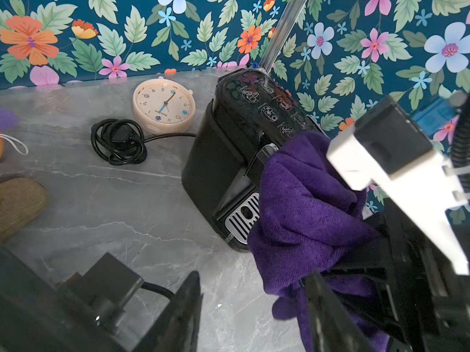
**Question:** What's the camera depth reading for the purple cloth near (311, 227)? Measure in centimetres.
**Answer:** 16.2 cm.

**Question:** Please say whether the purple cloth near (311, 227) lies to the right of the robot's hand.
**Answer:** Yes.

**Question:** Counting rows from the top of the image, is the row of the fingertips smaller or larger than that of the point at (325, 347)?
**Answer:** Smaller.

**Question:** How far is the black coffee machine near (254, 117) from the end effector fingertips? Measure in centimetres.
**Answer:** 18.9 cm.

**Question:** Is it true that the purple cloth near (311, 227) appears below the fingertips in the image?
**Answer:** No.

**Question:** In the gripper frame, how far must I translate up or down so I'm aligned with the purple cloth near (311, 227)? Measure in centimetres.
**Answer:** 2.9 cm down.

